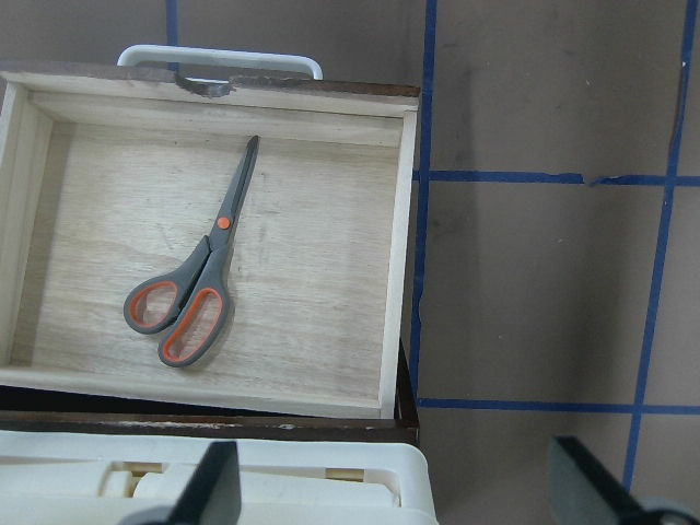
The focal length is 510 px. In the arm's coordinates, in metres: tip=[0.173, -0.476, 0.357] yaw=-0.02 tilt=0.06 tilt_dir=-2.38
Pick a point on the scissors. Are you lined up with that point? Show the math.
Scissors: at (193, 290)
Going straight down, the gripper lands at: (380, 292)
Offset right in the image ≈ -0.152 m
Offset up in the image ≈ 0.004 m
Image right, in the arm's axes = (cos(yaw), sin(yaw)) = (cos(-0.02), sin(-0.02)) = (1.000, -0.020)
Image up, in the arm's axes = (-sin(yaw), cos(yaw)) = (0.020, 1.000)
Move = offset right * image right + offset up * image up = -0.152 * (1.000, -0.020) + 0.004 * (0.020, 1.000) = (-0.152, 0.007) m
New position = tip + move = (0.173, -0.476) + (-0.152, 0.007) = (0.021, -0.469) m
Length of the move = sqrt((-0.152)^2 + 0.007^2) = 0.152 m
Lined up (within 0.02 m)? 0.152 >= 0.02, so no
